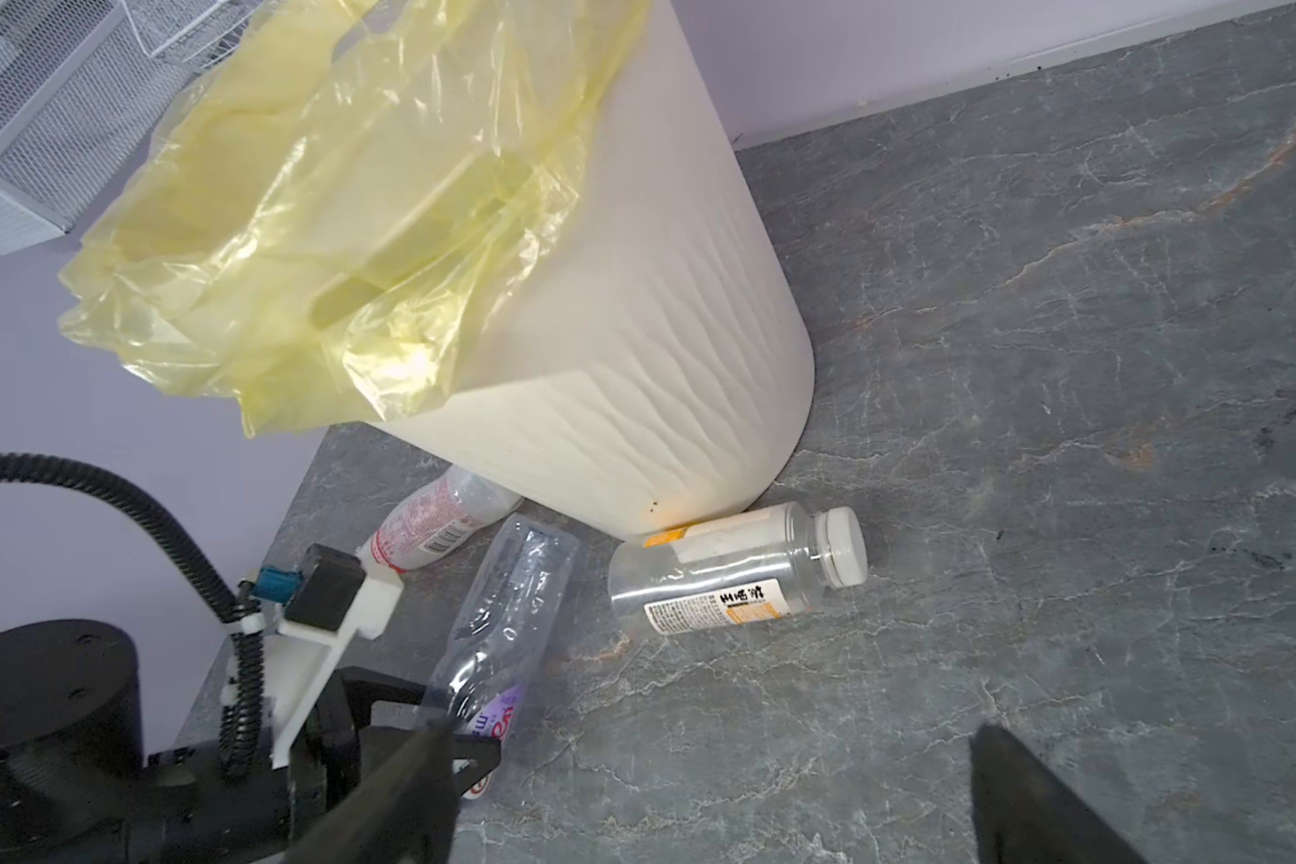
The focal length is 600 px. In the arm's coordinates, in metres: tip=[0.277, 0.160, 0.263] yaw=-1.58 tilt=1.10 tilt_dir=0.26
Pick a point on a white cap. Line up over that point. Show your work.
White cap: pixel (840, 541)
Spot straight below the gripper: (950, 801)
Offset right in the image ≈ -0.024 m
Offset up in the image ≈ 0.110 m
Image right, in the arm's axes = (cos(yaw), sin(yaw)) = (cos(-1.58), sin(-1.58)) = (-0.009, -1.000)
Image up, in the arm's axes = (-sin(yaw), cos(yaw)) = (1.000, -0.009)
Move = offset right × image right + offset up × image up = -0.024 × (-0.009, -1.000) + 0.110 × (1.000, -0.009) = (0.110, 0.023) m
New position = tip + move = (0.277, 0.160) + (0.110, 0.023) = (0.387, 0.183) m
Distance to move = √(0.110² + 0.023²) = 0.112 m
Lined up to begin with (within 0.02 m)? 0.112 ≥ 0.02, so no
